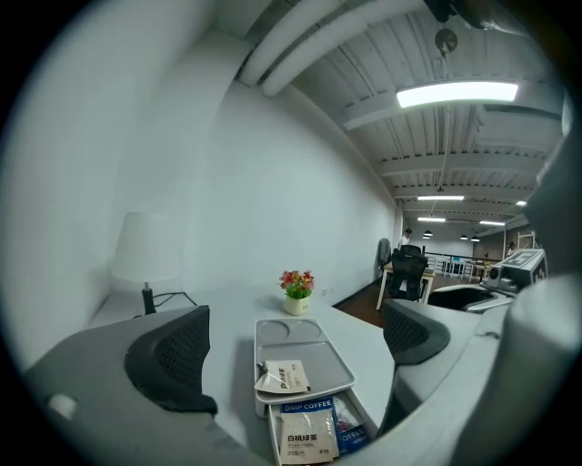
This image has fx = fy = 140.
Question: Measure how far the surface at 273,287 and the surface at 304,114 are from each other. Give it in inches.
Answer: 68.4 in

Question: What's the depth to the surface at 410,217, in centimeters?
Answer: 440.4 cm

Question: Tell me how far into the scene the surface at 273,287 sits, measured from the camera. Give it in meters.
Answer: 0.866 m

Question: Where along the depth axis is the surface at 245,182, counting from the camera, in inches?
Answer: 37.0 in

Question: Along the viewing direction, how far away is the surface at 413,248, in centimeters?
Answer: 148.9 cm

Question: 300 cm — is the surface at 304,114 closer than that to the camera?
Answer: Yes

